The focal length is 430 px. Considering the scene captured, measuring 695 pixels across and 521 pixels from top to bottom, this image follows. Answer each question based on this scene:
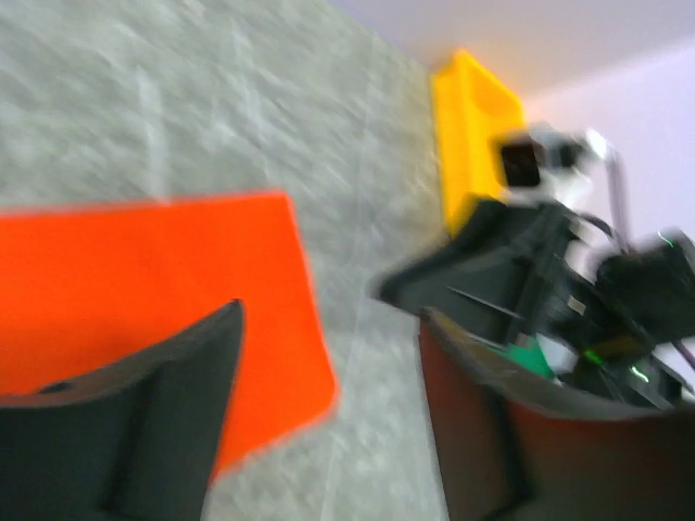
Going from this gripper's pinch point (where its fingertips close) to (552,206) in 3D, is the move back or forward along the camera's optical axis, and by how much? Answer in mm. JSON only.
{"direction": "forward", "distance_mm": 116}

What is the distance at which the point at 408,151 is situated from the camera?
59.0 centimetres

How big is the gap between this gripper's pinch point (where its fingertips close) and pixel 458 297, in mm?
131

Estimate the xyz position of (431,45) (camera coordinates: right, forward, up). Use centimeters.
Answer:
(12.3, 60.3, 31.2)

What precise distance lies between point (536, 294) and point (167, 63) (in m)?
0.32

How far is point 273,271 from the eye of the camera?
383mm

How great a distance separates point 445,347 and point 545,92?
0.81 m

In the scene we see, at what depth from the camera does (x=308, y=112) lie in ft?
1.47

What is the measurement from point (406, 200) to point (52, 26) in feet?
1.35

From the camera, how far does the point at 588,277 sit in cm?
31.3

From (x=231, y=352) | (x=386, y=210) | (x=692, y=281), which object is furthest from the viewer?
(x=386, y=210)

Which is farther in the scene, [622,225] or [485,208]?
[622,225]

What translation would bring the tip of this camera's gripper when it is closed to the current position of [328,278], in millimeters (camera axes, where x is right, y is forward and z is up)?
(-12, 295, 2)

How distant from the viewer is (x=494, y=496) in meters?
0.07

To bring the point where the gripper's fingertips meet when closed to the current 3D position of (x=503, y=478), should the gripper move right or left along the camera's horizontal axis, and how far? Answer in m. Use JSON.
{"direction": "right", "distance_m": 0.031}

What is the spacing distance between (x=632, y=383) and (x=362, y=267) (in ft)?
0.90

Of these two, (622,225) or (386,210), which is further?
(622,225)

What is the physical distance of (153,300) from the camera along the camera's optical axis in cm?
29.8

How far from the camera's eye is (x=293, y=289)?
0.40 metres

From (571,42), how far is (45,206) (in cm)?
69.8

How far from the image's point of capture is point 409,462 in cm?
51.8

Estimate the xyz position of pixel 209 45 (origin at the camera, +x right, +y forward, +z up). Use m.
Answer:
(-0.118, 0.363, 0.188)

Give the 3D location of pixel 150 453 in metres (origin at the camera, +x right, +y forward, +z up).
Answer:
(-0.038, 0.082, -0.037)

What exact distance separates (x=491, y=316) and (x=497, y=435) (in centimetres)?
20.7

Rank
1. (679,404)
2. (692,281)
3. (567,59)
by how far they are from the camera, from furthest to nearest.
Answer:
1. (567,59)
2. (679,404)
3. (692,281)

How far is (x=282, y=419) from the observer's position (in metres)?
0.35

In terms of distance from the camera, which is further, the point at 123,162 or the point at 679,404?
the point at 679,404
